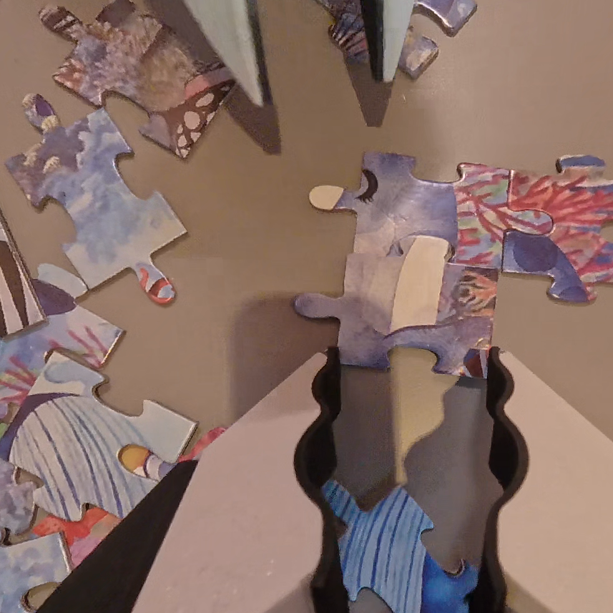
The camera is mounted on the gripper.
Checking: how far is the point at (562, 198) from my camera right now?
159 mm
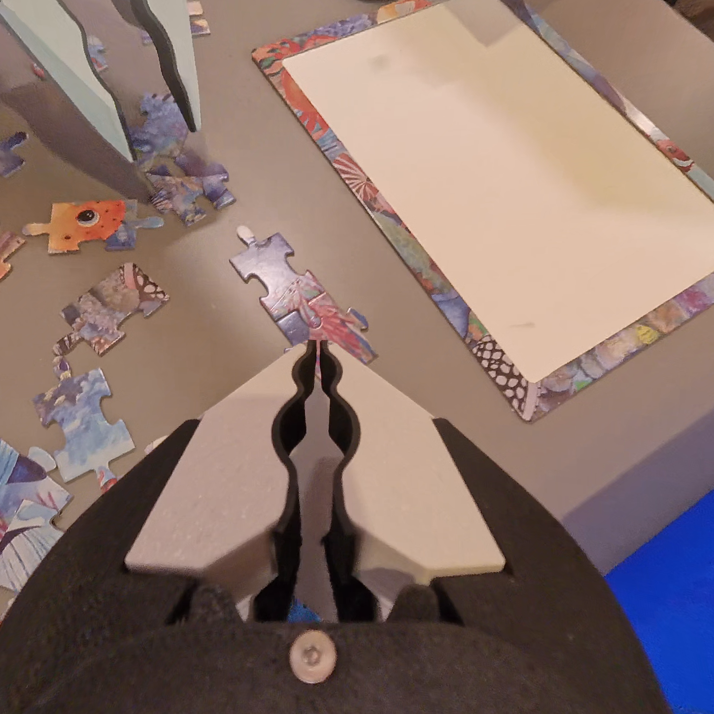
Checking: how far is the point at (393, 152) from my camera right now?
268 mm
